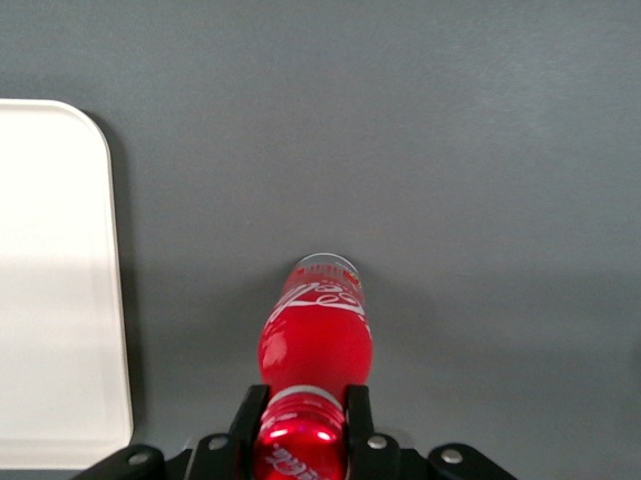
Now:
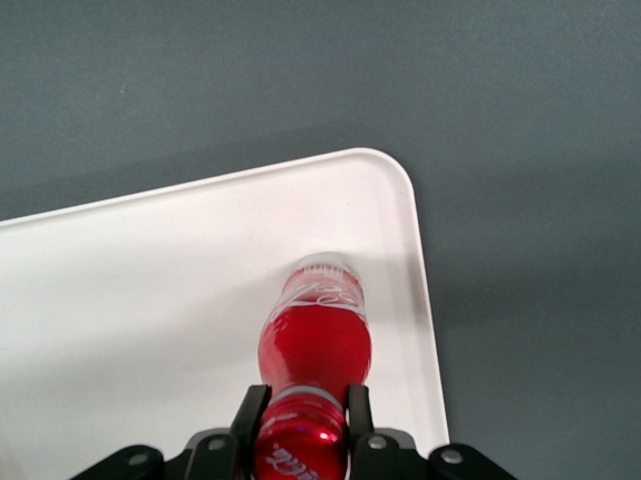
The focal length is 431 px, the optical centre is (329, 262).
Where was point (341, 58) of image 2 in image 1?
[57, 15]
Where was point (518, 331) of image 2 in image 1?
[215, 330]
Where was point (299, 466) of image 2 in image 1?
moved
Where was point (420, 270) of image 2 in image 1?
[114, 243]
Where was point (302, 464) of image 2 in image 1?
moved
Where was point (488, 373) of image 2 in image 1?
[182, 370]
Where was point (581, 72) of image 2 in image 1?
[289, 83]
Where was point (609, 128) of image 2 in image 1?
[313, 143]
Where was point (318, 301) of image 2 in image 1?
moved
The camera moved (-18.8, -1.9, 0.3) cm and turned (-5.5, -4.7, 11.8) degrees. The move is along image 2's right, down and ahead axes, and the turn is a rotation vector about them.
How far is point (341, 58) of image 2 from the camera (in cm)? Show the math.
In image 1: (57, 15)
Lens distortion: small
Corrected for the turn = (57, 15) rotated by (5.5, 4.7, -11.8) degrees = (43, 31)
Disparity in x = 43 - 341 = -298 px
Pixels from centre = 43 - 329 = -286 px
Depth = (focal length · move right - pixels from centre · move ahead) / disparity = (431 · (-18.8) - (-286) · 0.3) / (-298) = (-8102.8 - (-85.8)) / (-298) = -8017 / (-298) = 26.9 cm
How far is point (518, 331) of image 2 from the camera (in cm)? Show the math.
In image 1: (215, 330)
Lens distortion: small
Corrected for the turn = (215, 330) rotated by (5.5, 4.7, -11.8) degrees = (265, 305)
Disparity in x = 265 - 518 = -253 px
Pixels from centre = 265 - 329 = -64 px
Depth = (focal length · move right - pixels from centre · move ahead) / disparity = (431 · (-18.8) - (-64) · 0.3) / (-253) = (-8102.8 - (-19.2)) / (-253) = -8083.6 / (-253) = 32.0 cm
